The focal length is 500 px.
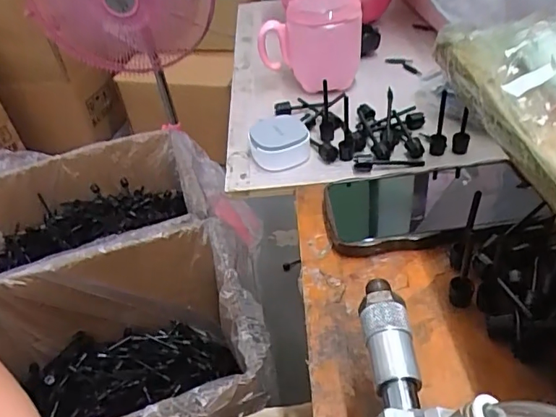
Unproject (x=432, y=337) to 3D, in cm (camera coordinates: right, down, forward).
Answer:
(9.8, 8.2, 31.4)

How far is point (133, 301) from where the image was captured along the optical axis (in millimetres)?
853

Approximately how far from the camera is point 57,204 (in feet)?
3.506

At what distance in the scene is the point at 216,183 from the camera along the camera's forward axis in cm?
109.9

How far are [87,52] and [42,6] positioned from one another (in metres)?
0.109

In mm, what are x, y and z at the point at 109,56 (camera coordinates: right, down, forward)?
(-335, -303, 1002)

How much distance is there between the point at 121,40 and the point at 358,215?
0.684 m

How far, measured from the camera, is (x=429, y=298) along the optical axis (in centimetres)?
33.3

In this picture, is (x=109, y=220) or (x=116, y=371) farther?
(x=109, y=220)

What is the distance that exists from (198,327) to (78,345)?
8.20 inches

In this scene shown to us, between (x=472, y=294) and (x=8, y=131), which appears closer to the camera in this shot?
(x=472, y=294)

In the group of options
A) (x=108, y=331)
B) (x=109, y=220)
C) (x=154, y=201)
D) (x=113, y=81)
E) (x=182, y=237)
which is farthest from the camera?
(x=113, y=81)

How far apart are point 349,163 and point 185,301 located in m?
0.515

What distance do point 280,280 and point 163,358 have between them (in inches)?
19.38

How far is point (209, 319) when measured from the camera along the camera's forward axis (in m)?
0.905

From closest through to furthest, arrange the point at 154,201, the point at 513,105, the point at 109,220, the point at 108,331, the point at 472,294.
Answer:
the point at 513,105 < the point at 472,294 < the point at 108,331 < the point at 109,220 < the point at 154,201

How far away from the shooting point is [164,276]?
84.0 cm

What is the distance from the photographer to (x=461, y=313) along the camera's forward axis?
0.322m

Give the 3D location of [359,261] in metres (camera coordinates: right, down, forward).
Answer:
(0.060, 0.039, 0.366)

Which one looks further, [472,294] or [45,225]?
[45,225]

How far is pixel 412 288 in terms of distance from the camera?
0.342m

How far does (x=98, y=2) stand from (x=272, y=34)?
0.527 meters

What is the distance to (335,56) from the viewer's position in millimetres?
572
